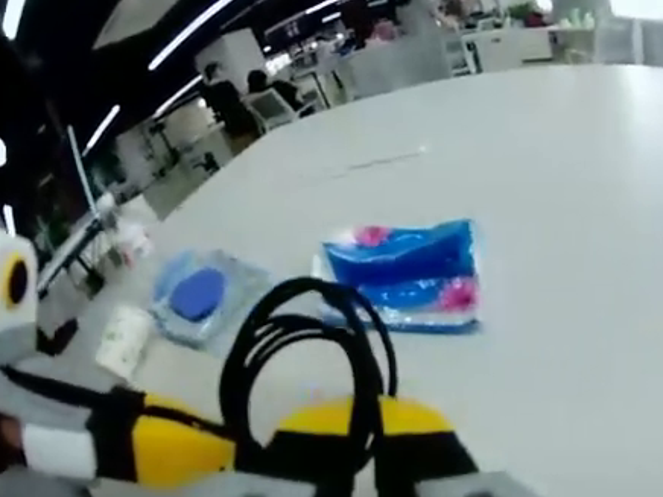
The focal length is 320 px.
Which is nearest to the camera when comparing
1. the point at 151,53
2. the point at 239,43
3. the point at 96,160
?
the point at 151,53

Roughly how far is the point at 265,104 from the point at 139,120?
385.1 centimetres

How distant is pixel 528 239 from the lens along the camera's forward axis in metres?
0.23

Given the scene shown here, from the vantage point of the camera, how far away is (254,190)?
636mm

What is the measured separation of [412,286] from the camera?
0.771 ft

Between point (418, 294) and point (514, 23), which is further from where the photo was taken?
point (514, 23)

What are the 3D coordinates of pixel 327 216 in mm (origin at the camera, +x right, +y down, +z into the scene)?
(-5, -41, 406)

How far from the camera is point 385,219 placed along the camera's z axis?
34.2cm

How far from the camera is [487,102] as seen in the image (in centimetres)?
53.9

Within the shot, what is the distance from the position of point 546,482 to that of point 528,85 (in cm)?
75.0

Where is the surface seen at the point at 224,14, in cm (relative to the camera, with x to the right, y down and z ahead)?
(-193.9, -400.5, 414.6)

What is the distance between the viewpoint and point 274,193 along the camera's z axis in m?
0.57

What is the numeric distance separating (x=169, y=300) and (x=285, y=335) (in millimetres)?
301

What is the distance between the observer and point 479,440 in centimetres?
13.3

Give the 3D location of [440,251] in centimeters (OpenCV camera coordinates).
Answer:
(7.9, 0.2, 22.2)

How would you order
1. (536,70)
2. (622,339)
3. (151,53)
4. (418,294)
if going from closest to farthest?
(622,339), (418,294), (536,70), (151,53)

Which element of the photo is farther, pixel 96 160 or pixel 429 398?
pixel 96 160

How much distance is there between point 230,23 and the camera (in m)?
4.50

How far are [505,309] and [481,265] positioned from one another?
50mm

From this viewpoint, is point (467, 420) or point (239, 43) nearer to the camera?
point (467, 420)

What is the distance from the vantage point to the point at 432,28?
78.73 inches

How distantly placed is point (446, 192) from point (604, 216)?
0.577ft

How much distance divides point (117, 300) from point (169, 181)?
5303 mm
